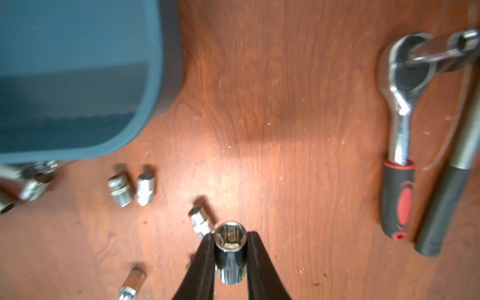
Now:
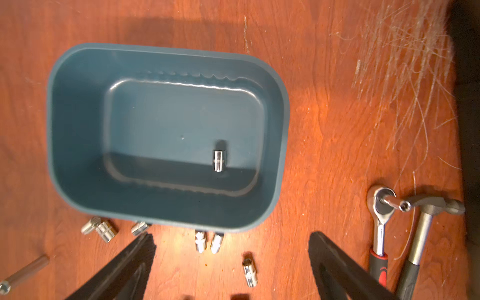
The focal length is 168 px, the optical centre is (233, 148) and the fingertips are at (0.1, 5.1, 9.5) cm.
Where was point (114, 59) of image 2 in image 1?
out of view
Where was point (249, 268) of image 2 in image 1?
[197, 217]
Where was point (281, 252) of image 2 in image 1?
[245, 189]
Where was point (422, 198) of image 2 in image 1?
out of view
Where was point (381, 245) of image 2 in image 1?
[403, 148]
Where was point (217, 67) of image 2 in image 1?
out of view
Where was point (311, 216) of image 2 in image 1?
[282, 124]
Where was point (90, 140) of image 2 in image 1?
out of view
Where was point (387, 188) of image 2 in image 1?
[417, 34]
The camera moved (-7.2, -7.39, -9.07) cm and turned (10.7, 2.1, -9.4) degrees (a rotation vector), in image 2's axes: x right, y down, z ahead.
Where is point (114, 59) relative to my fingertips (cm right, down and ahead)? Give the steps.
In image 1: out of view, so can't triangulate
Depth by eye ≈ 19.2 cm
Right of the camera ≈ -13.6 cm
Down from the camera ≈ -9.5 cm
From the fingertips = (right, down, depth) - fingertips = (-13.6, -9.5, 19.2) - (0.1, 5.1, 9.5) = (-13.7, -14.6, 9.7) cm
Between the fingers? no
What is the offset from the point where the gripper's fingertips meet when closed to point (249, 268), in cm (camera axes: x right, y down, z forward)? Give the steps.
In image 1: (197, 217)
Lens distortion: small
Without the rotation = (197, 217) rotated by (-10.7, -2.1, 9.4) degrees = (172, 250)
Parallax in x = 172 - 249 = -77 px
Pixels from centre = 172 - 233 = -61 px
Depth = (focal length * move right - pixels from centre * move ahead) / parallax = (168 * (-7.2) - (-61) * (-9.07)) / (-77) = (-1209.6 - 553.27) / (-77) = -1762.87 / (-77) = 22.9 cm
Right of the camera ≈ 2.2 cm
Down from the camera ≈ 15.2 cm
From the fingertips = (right, down, depth) - fingertips = (2.2, 15.2, 22.9) - (0.1, 5.1, 9.5) = (2.1, 10.1, 13.4) cm
Between the fingers? no
